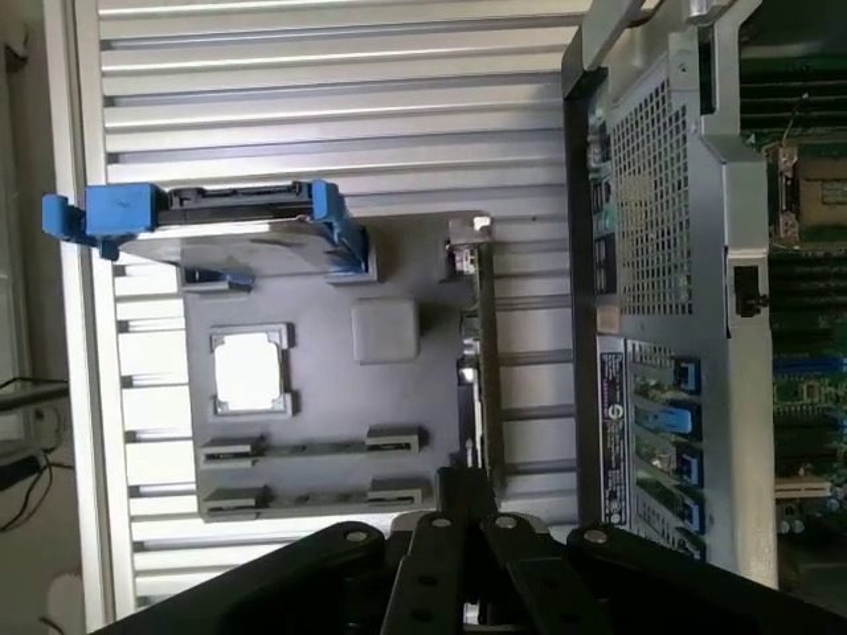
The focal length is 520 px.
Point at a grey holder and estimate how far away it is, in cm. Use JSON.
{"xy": [383, 330], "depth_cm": 22.3}
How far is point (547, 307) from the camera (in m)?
0.373
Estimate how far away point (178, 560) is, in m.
0.374
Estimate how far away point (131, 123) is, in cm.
37.1
